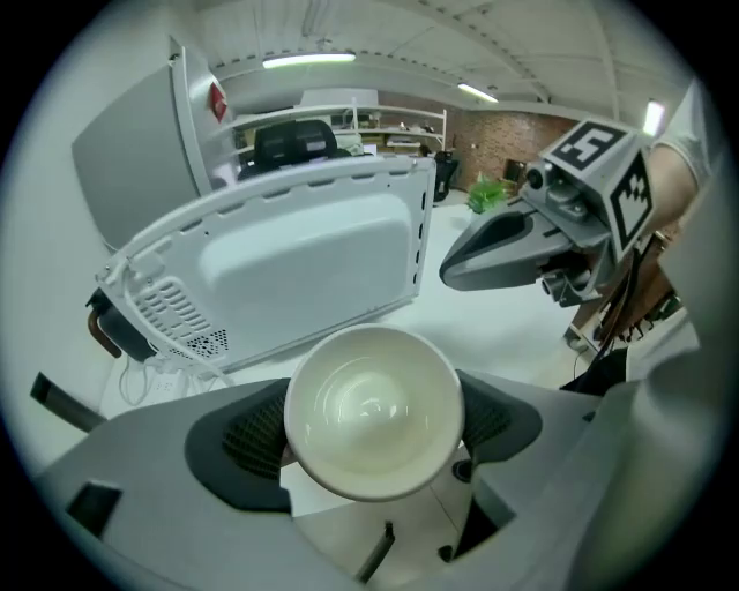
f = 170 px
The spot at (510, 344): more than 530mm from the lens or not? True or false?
false
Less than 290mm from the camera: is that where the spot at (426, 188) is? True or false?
true
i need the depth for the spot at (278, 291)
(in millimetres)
182
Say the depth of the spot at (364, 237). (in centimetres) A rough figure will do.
19
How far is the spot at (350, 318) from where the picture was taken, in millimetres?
269
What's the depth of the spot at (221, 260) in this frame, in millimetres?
137
